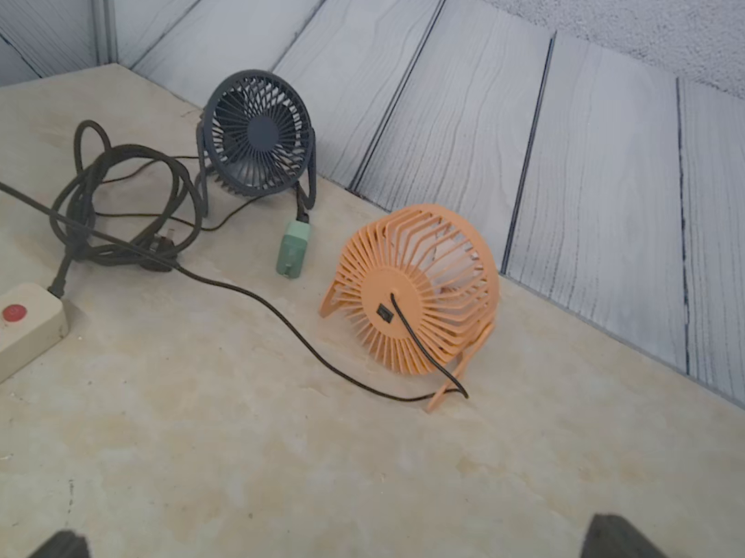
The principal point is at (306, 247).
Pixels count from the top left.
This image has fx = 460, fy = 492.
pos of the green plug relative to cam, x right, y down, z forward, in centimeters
(-1.0, -4.0, 47.0)
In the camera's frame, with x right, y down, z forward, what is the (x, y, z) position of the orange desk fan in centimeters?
(8.8, 0.2, 37.1)
